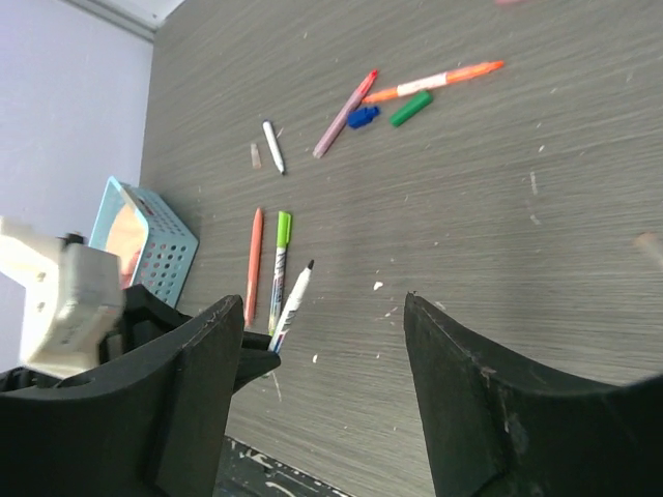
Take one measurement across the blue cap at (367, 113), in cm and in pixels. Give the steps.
Physical span ≈ 3.4 cm
Edges: (348, 124), (378, 108)
Span in the image = √((378 - 348)² + (124 - 108)²) = 34 px
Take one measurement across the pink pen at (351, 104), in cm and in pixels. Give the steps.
Physical span ≈ 10.4 cm
Edges: (315, 156), (376, 69)
Span in the image = √((376 - 315)² + (156 - 69)²) = 106 px
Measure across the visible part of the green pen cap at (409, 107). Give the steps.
Physical span ≈ 4.1 cm
Edges: (390, 122), (429, 93)
Span in the image = √((429 - 390)² + (122 - 93)²) = 49 px
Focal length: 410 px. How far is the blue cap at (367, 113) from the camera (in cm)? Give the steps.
Depth = focal length · physical span / span in the image = 410 · 3.4 / 34 = 41.0 cm
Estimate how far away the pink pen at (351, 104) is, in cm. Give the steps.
Depth = focal length · physical span / span in the image = 410 · 10.4 / 106 = 40.2 cm
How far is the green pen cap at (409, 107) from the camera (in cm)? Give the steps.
Depth = focal length · physical span / span in the image = 410 · 4.1 / 49 = 34.3 cm
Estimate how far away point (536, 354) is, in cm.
27.4
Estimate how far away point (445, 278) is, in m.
0.326
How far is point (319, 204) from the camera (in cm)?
43.6
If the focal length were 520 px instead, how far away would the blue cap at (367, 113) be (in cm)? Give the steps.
Depth = focal length · physical span / span in the image = 520 · 3.4 / 34 = 52.0 cm
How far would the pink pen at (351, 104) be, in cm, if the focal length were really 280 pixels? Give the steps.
Depth = focal length · physical span / span in the image = 280 · 10.4 / 106 = 27.5 cm
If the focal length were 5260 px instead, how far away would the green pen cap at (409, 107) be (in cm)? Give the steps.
Depth = focal length · physical span / span in the image = 5260 · 4.1 / 49 = 440.1 cm
